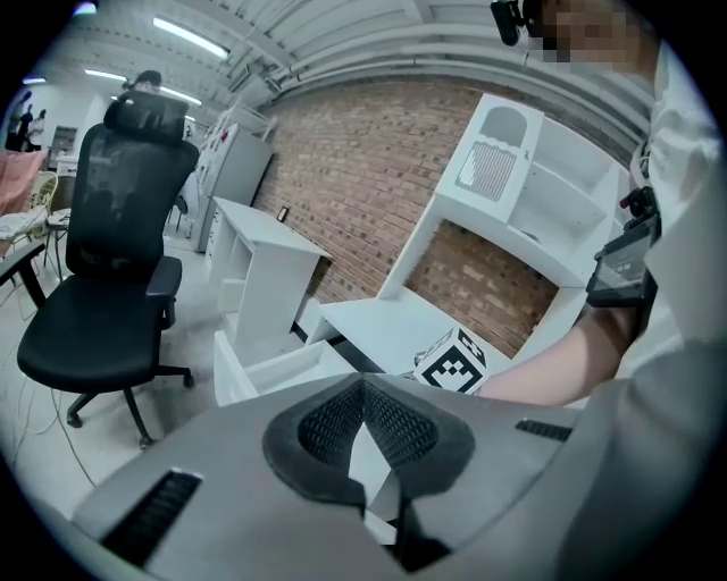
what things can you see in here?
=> there's an office chair, white desks and a cabinet, a brick wall, a fridge, ceiling lights, and a person's arm near a cube with black and white markers.
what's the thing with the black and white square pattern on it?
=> a cube with a printed marker
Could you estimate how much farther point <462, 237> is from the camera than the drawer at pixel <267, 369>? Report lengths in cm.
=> 49
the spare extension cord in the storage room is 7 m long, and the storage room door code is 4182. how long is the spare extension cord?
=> the spare extension cord is 7 m long.
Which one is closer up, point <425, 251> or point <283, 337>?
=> point <425, 251>
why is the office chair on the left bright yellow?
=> it's not yellow, it's black
